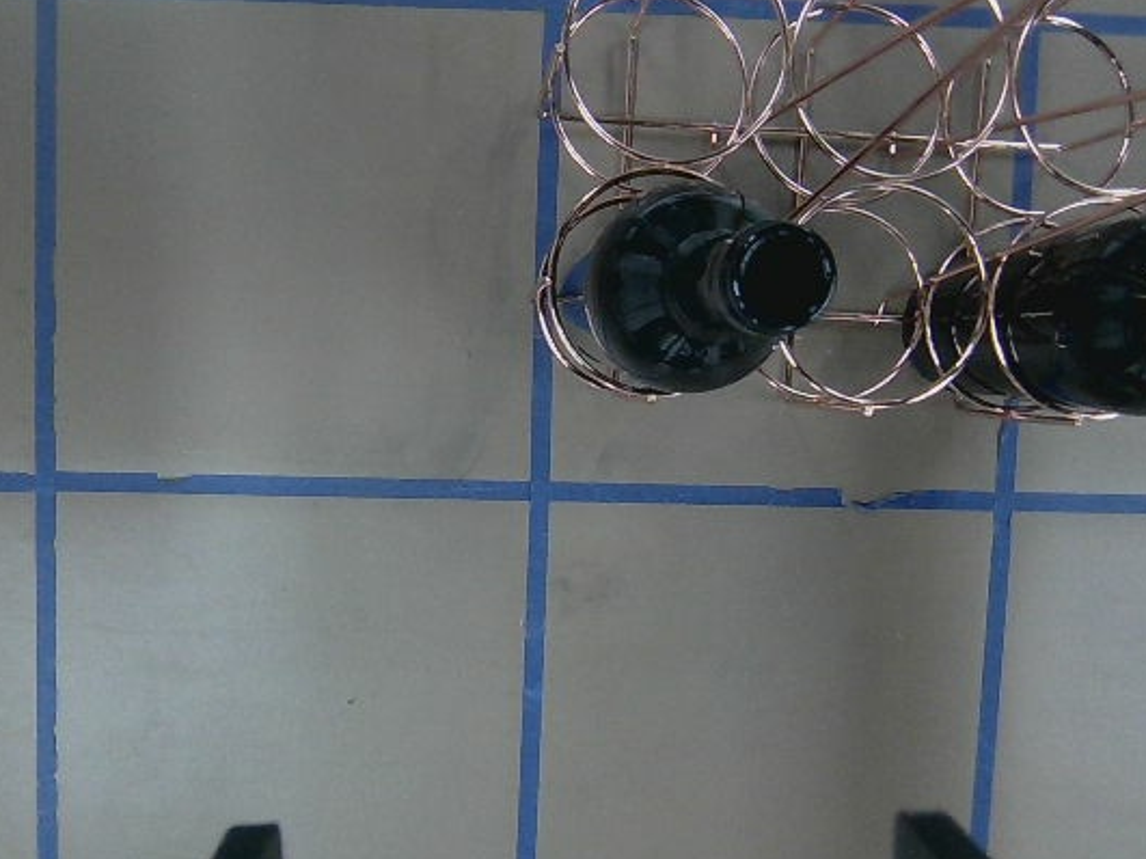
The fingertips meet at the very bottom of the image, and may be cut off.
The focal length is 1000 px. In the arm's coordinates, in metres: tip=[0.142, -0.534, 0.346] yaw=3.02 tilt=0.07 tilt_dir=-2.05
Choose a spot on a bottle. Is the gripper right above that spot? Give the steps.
Bottle: pixel (1095, 307)
Going straight down, the gripper lands at: (516, 569)
Offset right in the image ≈ 0.197 m
Offset up in the image ≈ 0.109 m
Image right, in the arm's axes = (cos(yaw), sin(yaw)) = (cos(3.02), sin(3.02)) = (-0.993, 0.121)
Image up, in the arm's axes = (-sin(yaw), cos(yaw)) = (-0.121, -0.993)
Move = offset right × image right + offset up × image up = 0.197 × (-0.993, 0.121) + 0.109 × (-0.121, -0.993) = (-0.209, -0.084) m
Target = tip + move = (0.142, -0.534) + (-0.209, -0.084) = (-0.067, -0.618) m
Length of the move = √((-0.209)² + (-0.084)²) = 0.225 m
Lined up (within 0.02 m)? 0.225 ≥ 0.02, so no
